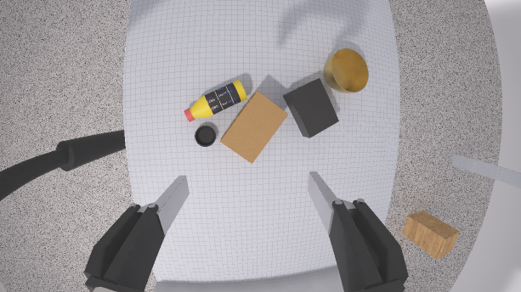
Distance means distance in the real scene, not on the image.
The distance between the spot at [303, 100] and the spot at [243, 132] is 159 millimeters.
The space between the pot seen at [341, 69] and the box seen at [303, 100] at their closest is 27 millimeters.
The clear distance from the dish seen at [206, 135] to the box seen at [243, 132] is 12 millimeters.
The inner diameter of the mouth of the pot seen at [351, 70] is 110 millimeters.
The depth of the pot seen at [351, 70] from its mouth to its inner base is 62 millimeters.
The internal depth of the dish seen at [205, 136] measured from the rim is 12 millimeters.
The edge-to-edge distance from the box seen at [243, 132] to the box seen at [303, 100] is 29 millimeters.
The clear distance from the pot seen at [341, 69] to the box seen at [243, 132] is 147 millimeters.
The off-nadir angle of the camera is 12 degrees.
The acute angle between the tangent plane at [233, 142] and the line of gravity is 90 degrees.
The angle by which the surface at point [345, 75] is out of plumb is 90 degrees.
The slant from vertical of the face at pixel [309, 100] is 90 degrees.
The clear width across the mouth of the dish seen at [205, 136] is 44 millimeters.
